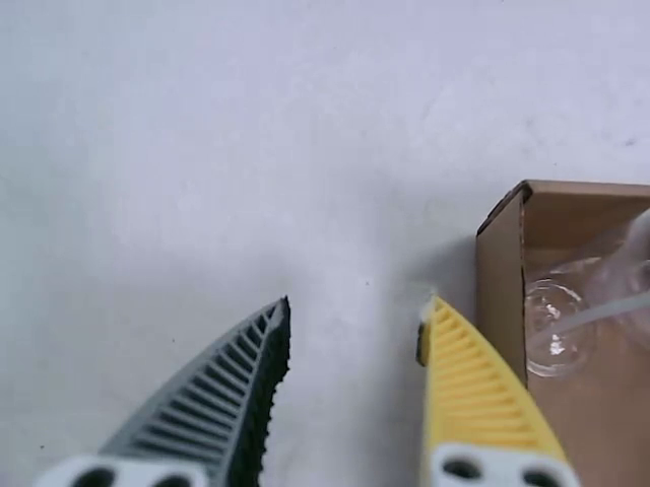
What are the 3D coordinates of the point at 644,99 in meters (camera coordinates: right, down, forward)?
(0.157, -0.066, 0.221)

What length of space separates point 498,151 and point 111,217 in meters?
0.176

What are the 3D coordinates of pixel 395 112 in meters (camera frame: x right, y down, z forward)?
(0.038, -0.059, 0.217)

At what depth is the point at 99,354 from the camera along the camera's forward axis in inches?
7.41

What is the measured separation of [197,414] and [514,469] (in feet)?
0.187

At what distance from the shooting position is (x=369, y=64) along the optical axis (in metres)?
0.224

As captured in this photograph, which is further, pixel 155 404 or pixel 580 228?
pixel 580 228

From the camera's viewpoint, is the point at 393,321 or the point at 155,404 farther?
the point at 393,321

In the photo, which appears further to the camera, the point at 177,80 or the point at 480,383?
the point at 177,80

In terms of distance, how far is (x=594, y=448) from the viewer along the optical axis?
0.180 metres

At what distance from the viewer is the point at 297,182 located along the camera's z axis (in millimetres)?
207

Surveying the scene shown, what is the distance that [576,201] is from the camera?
0.146 metres

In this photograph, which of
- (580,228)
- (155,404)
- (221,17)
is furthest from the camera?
(221,17)

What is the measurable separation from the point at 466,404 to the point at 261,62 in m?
0.184

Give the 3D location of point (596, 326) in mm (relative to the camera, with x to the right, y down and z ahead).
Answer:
(116, 36, 191)

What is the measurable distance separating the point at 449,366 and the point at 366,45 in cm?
17.5

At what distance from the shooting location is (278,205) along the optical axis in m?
0.204

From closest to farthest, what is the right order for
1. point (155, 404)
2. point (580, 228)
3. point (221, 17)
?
point (155, 404)
point (580, 228)
point (221, 17)

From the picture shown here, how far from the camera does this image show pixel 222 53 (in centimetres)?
22.4

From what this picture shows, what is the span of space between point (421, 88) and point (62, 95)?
16.9 cm

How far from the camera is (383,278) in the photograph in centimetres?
19.6

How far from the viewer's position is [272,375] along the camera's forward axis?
110mm

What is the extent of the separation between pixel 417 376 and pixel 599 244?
0.089 m
